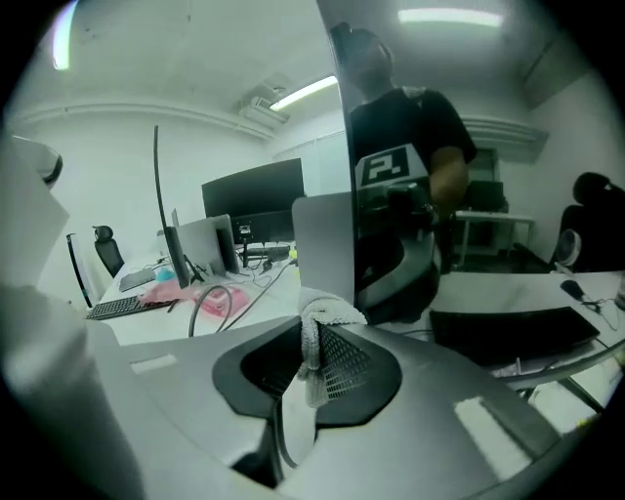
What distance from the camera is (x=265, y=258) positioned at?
29.47 inches

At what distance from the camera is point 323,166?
8.456 ft

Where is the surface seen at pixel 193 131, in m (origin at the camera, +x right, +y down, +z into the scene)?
(-2.126, -2.055, 1.837)

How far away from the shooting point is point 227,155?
2.487 m

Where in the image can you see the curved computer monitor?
(513, 334)

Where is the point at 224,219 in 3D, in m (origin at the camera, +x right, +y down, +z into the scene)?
(-0.333, -0.097, 0.511)

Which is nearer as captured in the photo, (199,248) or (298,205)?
(298,205)

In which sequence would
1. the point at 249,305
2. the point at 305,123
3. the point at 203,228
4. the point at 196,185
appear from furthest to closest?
1. the point at 305,123
2. the point at 196,185
3. the point at 203,228
4. the point at 249,305

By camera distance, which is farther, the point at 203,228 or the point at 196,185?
the point at 196,185

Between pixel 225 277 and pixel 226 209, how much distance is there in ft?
1.279

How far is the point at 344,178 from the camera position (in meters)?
2.449

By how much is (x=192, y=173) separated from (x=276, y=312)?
9.624 ft

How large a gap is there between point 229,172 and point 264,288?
3.068 metres

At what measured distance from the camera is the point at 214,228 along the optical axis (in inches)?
19.25

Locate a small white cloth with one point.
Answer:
[312, 325]

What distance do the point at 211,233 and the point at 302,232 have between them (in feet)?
1.445

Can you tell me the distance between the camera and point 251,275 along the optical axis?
56.8 centimetres

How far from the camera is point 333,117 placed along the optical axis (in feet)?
7.267

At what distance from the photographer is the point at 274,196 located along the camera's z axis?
65.7cm
